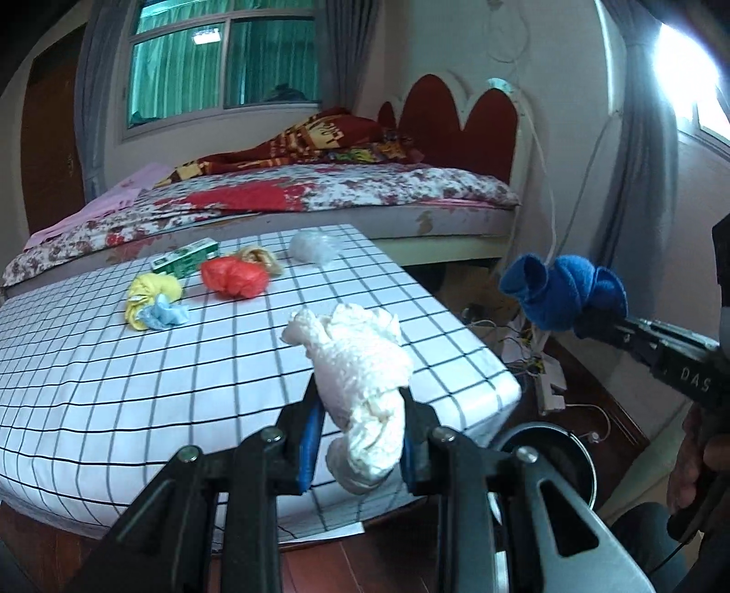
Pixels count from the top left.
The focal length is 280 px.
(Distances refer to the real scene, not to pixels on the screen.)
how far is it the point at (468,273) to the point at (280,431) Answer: 109 centimeters
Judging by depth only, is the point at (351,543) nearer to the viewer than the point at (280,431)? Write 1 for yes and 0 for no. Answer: 0
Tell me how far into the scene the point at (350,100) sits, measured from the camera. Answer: 166 centimeters
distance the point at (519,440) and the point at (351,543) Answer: 39 centimeters
